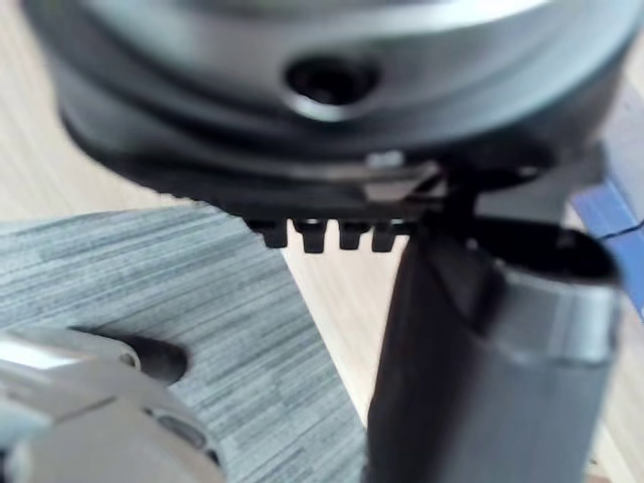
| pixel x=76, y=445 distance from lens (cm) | 8.3 |
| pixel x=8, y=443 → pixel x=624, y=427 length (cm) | 33.1 |
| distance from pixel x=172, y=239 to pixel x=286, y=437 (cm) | 40.1 |
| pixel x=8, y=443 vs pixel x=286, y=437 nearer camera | pixel x=8, y=443 |
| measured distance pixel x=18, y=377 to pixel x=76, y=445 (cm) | 3.8 |
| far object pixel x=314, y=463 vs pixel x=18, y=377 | pixel x=314, y=463 |
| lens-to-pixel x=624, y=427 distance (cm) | 21.1 |
